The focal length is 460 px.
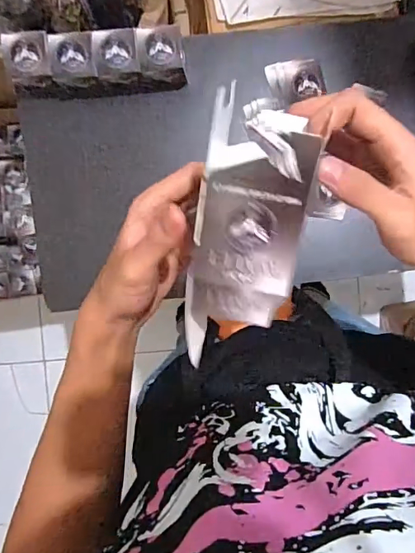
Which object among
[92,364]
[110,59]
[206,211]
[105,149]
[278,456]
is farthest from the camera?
[105,149]

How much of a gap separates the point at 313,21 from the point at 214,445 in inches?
30.27

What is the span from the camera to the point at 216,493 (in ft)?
0.872

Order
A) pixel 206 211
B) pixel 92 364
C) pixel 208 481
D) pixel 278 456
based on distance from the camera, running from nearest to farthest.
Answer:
pixel 206 211
pixel 208 481
pixel 278 456
pixel 92 364

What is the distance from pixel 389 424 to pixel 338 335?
173 millimetres

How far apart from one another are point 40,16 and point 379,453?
0.723 metres

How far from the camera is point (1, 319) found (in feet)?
5.166

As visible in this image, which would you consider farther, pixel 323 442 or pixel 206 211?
pixel 323 442

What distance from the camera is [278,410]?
1.137 ft

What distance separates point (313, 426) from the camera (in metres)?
0.338

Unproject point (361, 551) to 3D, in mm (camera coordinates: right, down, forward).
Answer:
(73, 128, 208)

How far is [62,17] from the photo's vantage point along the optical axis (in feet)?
2.382

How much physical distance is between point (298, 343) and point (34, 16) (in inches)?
23.49

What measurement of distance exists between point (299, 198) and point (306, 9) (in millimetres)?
719

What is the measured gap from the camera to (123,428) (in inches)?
15.31

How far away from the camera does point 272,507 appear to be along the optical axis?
25.7 cm

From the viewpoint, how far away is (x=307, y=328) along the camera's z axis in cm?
49.9

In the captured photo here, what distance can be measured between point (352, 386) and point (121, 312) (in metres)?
0.204

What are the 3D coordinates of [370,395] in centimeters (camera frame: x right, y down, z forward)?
(14.1, 10.2, 38.0)

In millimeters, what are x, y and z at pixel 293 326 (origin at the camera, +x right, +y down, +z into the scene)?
(99, 56, 508)

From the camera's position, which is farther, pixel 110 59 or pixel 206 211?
pixel 110 59

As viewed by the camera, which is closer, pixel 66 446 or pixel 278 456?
pixel 278 456

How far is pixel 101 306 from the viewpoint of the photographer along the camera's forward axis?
337mm
